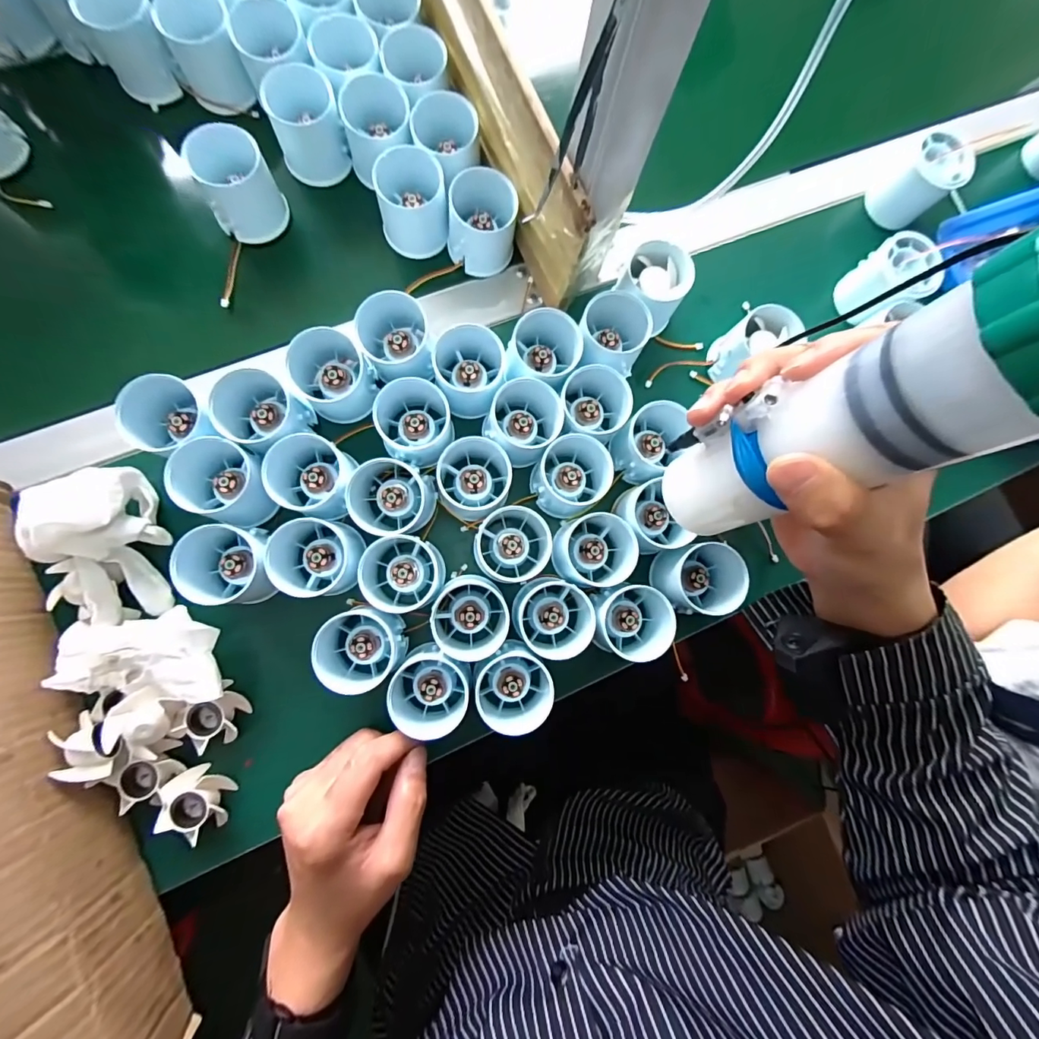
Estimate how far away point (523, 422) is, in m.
0.319
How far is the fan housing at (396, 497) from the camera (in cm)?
32.1
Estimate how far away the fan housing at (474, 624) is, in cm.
32.5
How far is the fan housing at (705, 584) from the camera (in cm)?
34.1
